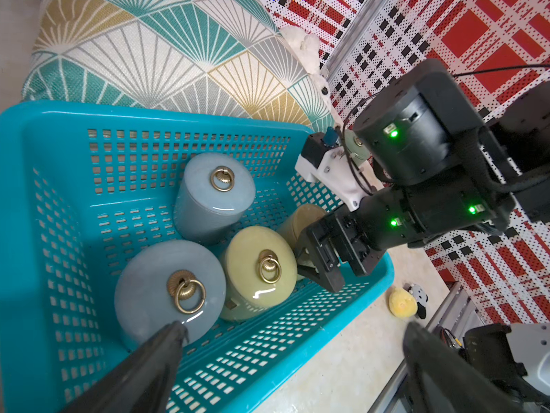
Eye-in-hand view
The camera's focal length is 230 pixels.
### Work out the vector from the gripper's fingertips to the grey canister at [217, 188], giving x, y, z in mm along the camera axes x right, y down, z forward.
(-75, -66, 146)

